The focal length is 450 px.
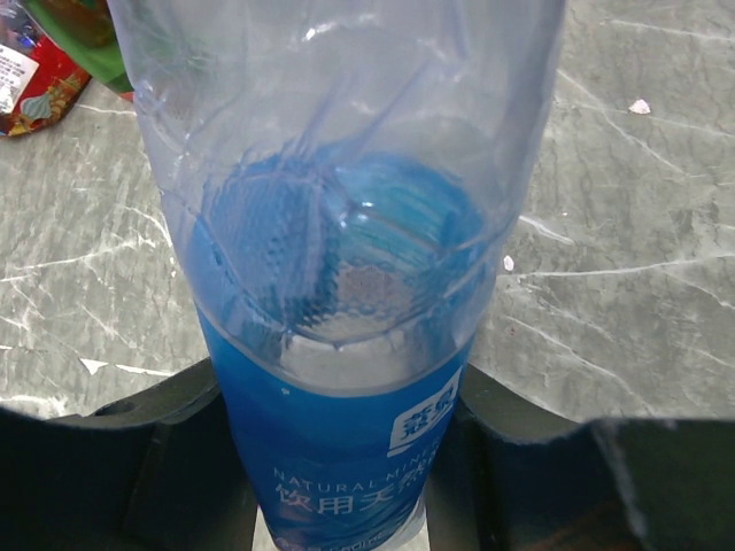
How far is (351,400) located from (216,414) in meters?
0.031

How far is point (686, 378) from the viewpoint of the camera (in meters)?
0.197

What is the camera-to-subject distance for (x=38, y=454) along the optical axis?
4.4cm

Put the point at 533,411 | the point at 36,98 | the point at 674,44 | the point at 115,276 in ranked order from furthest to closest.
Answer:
the point at 36,98, the point at 115,276, the point at 674,44, the point at 533,411

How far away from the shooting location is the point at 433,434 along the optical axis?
0.085m

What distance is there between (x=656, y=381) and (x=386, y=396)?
18.0 cm

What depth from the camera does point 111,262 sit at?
34.4cm

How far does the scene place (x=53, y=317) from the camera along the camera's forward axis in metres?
0.351

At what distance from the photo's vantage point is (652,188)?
0.221 metres

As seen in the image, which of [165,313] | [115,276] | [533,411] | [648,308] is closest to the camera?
[533,411]

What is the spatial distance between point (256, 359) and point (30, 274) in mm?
396

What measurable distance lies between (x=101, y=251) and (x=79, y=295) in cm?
3.7

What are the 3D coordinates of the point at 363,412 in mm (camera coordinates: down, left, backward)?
(23, 0, -75)

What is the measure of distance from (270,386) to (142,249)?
0.300 meters

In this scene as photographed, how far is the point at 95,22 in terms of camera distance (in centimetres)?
27.4

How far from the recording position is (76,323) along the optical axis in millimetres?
340

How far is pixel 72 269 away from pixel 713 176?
1.408 feet

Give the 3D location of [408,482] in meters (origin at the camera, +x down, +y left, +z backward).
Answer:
(0.042, -0.009, -0.091)

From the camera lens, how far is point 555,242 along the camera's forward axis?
9.10 inches

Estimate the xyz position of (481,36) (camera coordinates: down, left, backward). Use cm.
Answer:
(-15.2, -7.2, -27.9)

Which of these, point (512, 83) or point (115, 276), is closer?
point (512, 83)

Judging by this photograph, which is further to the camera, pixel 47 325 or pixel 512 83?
pixel 47 325

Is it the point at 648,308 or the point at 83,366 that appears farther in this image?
the point at 83,366
